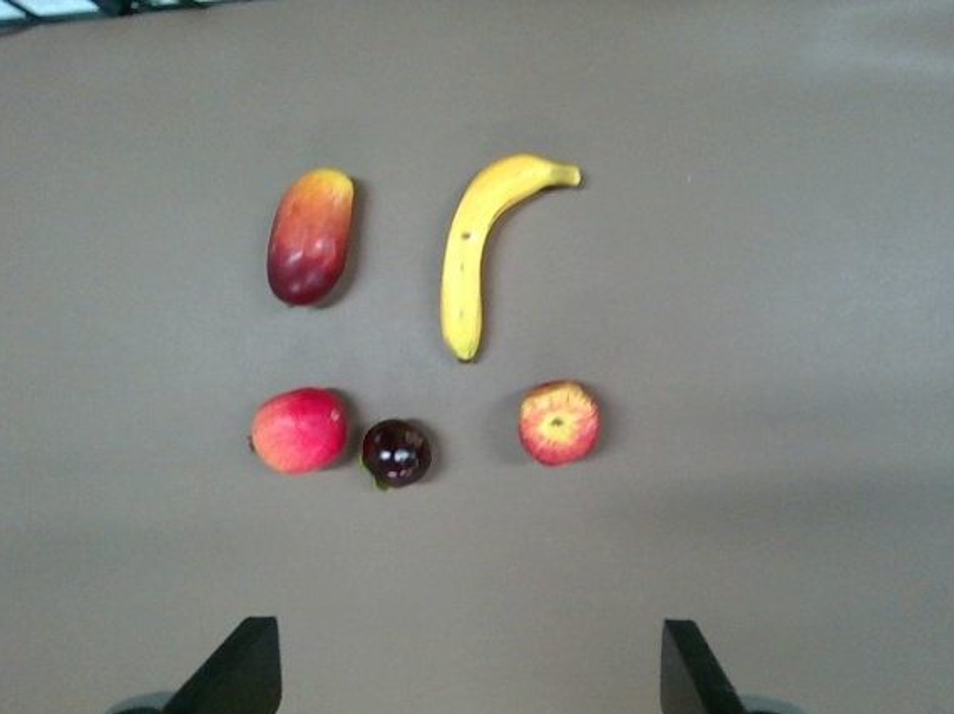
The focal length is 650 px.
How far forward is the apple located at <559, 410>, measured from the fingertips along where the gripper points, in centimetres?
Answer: about 36.6 centimetres
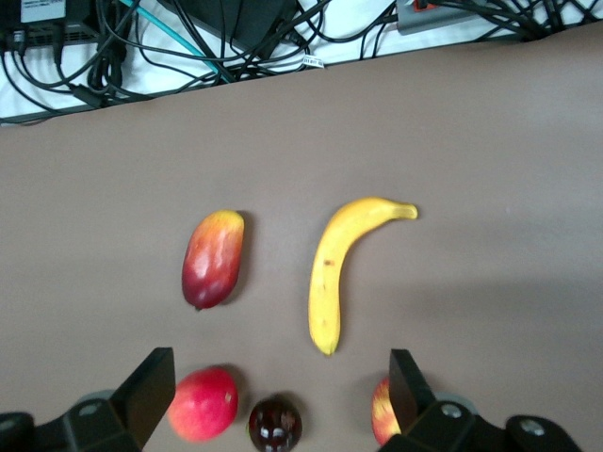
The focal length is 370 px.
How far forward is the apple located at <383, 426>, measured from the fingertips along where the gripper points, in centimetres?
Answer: about 17.6 centimetres
